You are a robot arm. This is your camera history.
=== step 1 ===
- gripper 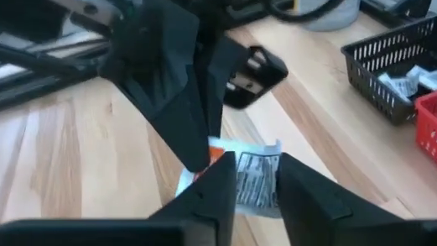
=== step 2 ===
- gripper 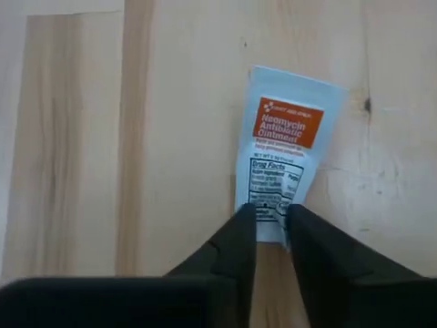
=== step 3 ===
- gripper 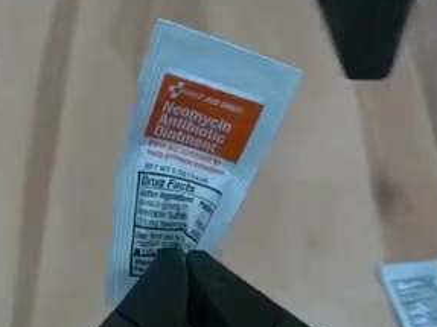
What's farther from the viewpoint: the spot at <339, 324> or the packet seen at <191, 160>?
The spot at <339, 324>.
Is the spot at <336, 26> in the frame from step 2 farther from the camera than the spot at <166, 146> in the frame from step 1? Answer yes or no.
No.
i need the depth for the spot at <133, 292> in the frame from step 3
About 3.2 inches.
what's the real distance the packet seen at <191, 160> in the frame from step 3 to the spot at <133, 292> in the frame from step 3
About 1.5 inches.
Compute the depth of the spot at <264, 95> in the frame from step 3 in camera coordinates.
About 4.3 inches.
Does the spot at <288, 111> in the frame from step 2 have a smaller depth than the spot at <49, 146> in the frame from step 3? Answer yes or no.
Yes.
